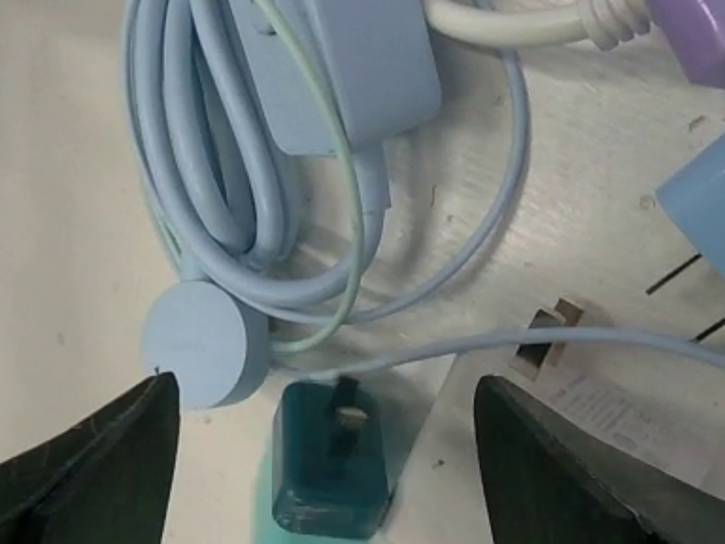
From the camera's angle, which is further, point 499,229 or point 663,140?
point 499,229

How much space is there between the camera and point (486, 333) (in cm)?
18.9

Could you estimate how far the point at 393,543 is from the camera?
18.2cm

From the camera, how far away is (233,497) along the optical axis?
0.254m

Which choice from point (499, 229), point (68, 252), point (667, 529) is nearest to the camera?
point (667, 529)

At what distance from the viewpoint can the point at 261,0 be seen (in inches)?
6.26

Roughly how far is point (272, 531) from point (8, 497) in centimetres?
10.5

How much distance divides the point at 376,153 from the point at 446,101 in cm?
2.4

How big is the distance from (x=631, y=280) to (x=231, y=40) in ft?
0.391

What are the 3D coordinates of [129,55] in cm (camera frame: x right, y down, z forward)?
(-6.5, -6.0, 20.6)

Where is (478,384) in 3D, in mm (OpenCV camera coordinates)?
(23, 23, 150)

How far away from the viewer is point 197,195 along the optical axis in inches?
7.65

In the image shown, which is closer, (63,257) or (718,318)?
(718,318)

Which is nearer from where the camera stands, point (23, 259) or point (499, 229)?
point (499, 229)

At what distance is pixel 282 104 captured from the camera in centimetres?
17.7

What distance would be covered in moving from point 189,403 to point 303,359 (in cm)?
3.9

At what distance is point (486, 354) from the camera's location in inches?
6.53

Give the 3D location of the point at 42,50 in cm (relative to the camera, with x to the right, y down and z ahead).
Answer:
(-12.1, -8.4, 27.8)

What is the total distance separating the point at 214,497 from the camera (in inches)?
10.20

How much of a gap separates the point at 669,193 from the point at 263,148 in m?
0.101

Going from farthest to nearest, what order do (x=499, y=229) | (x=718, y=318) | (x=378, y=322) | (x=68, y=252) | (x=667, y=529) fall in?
(x=68, y=252)
(x=378, y=322)
(x=499, y=229)
(x=718, y=318)
(x=667, y=529)

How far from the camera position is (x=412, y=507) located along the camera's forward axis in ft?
0.582
